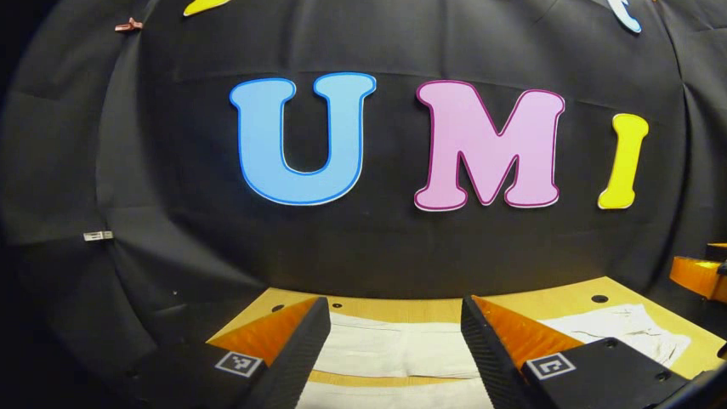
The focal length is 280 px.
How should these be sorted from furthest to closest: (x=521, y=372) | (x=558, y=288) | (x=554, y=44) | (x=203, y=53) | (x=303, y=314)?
(x=558, y=288), (x=203, y=53), (x=554, y=44), (x=303, y=314), (x=521, y=372)

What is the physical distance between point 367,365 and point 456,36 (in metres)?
0.81

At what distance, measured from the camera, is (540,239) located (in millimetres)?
571

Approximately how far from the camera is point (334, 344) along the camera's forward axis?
531 millimetres

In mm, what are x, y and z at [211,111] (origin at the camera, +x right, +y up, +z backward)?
(-380, 240, -553)

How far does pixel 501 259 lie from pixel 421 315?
0.26 metres

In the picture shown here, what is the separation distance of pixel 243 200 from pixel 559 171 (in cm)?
75.8

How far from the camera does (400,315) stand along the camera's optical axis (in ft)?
2.13

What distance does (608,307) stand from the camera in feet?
1.49

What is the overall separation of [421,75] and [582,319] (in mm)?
771

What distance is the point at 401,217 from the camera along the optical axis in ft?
1.93

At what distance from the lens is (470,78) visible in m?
0.48

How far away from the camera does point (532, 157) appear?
50.7 cm

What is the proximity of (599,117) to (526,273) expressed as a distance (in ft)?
1.67

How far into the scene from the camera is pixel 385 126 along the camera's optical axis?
0.53 metres

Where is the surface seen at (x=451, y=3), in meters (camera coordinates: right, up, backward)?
(0.187, 0.529, -0.444)

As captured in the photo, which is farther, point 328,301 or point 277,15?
point 328,301

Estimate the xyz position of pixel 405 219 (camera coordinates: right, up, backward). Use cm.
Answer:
(9.0, -3.9, -58.9)

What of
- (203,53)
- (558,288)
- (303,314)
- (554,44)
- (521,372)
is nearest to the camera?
(521,372)

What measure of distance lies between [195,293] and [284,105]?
0.69m

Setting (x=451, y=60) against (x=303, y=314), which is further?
(x=451, y=60)

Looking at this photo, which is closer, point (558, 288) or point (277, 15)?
point (277, 15)

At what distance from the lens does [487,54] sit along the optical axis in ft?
1.52
